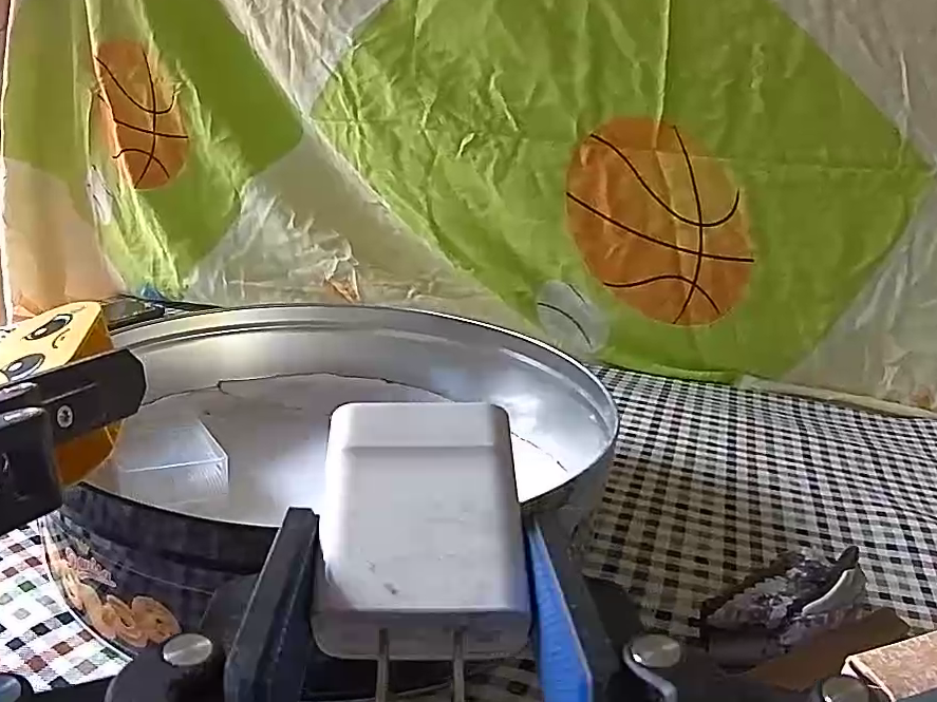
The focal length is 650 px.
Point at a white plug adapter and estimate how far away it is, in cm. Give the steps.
Pixel: (418, 507)
Endpoints: (320, 557), (525, 555)
Span in pixels = √((525 - 320)² + (557 - 555)²) = 205 px
True span ≈ 3.5 cm
Distance from the camera = focal length × true span / span in pixels = 650 × 3.5 / 205 = 11.1 cm
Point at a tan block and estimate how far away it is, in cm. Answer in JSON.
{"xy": [928, 660], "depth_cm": 13.6}
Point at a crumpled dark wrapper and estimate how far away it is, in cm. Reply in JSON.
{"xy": [789, 596], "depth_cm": 19.5}
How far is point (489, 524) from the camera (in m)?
0.111
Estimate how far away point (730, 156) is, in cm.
44.1
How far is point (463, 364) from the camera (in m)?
0.397
